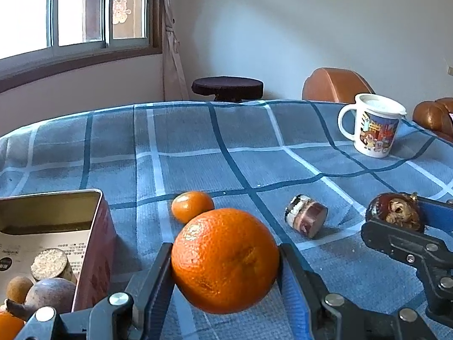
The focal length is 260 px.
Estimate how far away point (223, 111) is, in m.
0.431
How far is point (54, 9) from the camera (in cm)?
96.2
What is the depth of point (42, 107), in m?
1.060
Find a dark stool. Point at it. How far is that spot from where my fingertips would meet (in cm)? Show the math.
Where the fingertips would meet: pixel (223, 250), depth ≈ 13.1 cm
Dark stool: pixel (227, 88), depth ≈ 200.4 cm
Ahead = object depth − fingertip depth = 200.4 − 13.1 = 187.3 cm
Right of the fingertips ≈ 2.7 cm
Down from the fingertips ≈ -79.1 cm
Straight-line distance = √(ahead² + right² + down²) = √(187.3² + 2.7² + (-79.1)²) = 203.3 cm
